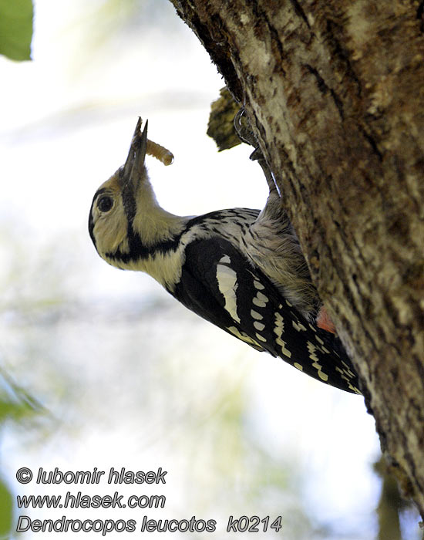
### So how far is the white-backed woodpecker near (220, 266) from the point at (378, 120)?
7.0 inches

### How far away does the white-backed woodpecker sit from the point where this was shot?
17.8 inches

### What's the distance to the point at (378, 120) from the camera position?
11.4 inches

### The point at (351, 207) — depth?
11.4 inches

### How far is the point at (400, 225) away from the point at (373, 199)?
0.5 inches

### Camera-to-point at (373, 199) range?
11.2 inches

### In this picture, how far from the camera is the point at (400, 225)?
11.0 inches

